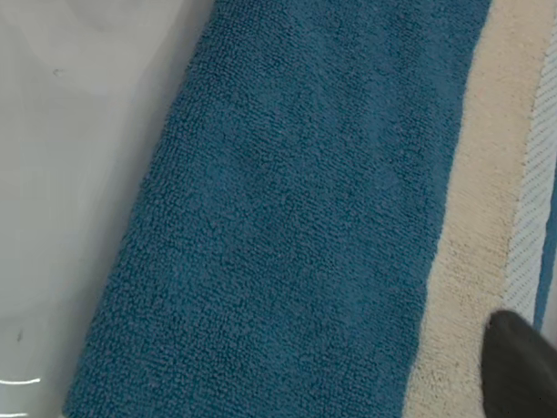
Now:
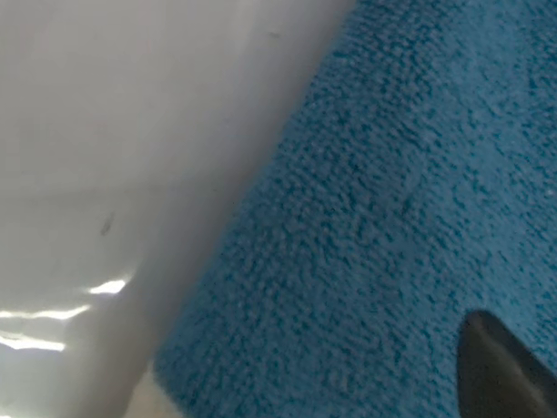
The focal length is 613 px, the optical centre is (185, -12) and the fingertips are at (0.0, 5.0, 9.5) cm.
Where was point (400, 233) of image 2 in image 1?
[178, 298]
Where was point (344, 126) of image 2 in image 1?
[134, 248]
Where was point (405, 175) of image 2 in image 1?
[172, 266]
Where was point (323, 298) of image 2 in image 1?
[136, 342]
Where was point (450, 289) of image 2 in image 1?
[219, 324]
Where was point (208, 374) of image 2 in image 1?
[81, 397]
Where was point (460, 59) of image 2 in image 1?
[195, 196]
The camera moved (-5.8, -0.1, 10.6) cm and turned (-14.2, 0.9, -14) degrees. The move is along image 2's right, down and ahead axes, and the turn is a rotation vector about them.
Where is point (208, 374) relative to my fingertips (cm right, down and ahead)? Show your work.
In image 1: (81, 397)
Lens distortion: small, but non-square pixels can throw off triangulation
Estimated depth: about 10.5 cm
Right of the camera: about 0.4 cm
Down from the camera: about 6.2 cm
From the fingertips = (right, down, depth) - fingertips = (0.4, 6.2, 10.5) - (0.0, 5.0, 9.5) = (0.4, 1.2, 1.0) cm
Would the fingertips close on that exact spot? maybe
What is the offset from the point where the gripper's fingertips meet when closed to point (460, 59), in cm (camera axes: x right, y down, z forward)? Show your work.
In image 1: (195, 196)
Lens distortion: small
Corrected for the turn = (195, 196) rotated by (14.2, -0.9, 14) degrees = (155, 34)
Shift in x = 155 - 460 = -305 px
Pixels from centre = 155 - 185 = -30 px
Depth = (focal length * move right - pixels from centre * move ahead) / shift = (613 * (-5.8) - (-30) * 10.6) / (-305) = (-3555.4 - (-318)) / (-305) = -3237.4 / (-305) = 10.6 cm
Right of the camera = (x - centre x) * depth / focal length = (460 - 185) * 10.6 / 613 = 4.8 cm
Down from the camera = (y - centre y) * depth / focal length = (59 - (-12)) * 10.6 / 613 = 1.2 cm
From the fingertips = (right, down, depth) - fingertips = (4.8, 1.2, 10.6) - (0.0, 5.0, 9.5) = (4.8, -3.8, 1.1) cm
Would the fingertips close on that exact spot? no
